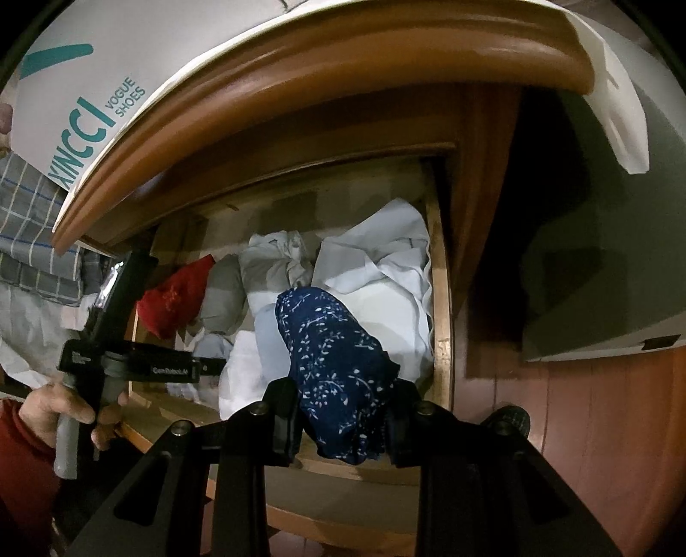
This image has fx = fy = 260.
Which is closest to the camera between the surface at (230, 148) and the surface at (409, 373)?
The surface at (230, 148)
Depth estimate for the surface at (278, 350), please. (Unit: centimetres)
22.5 centimetres
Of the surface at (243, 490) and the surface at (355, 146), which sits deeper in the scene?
The surface at (355, 146)
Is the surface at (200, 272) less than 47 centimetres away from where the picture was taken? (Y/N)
Y
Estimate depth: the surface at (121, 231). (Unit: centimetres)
22.6 centimetres
